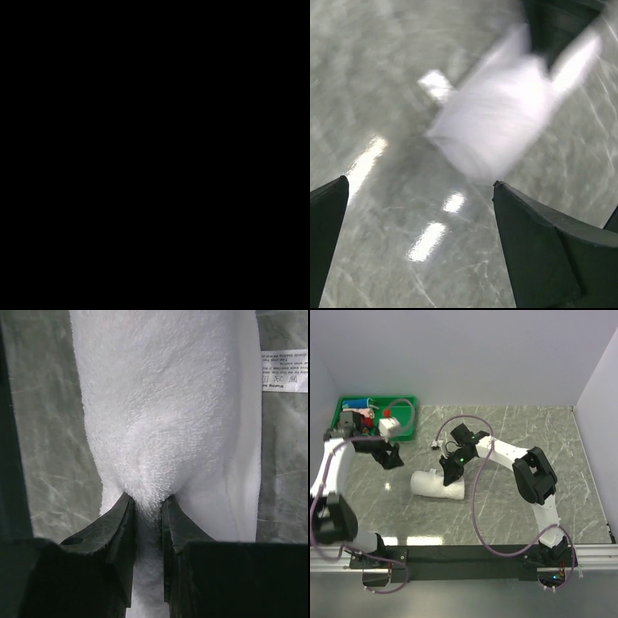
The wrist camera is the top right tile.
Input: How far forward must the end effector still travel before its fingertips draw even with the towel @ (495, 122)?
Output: 6.6 inches
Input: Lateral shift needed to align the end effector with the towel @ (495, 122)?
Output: Right: 3.6 inches
